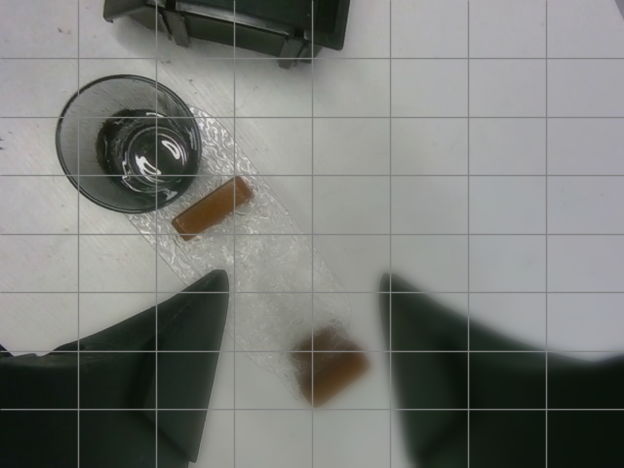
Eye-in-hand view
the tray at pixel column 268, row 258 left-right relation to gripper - left
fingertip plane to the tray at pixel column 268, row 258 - 0.137 m
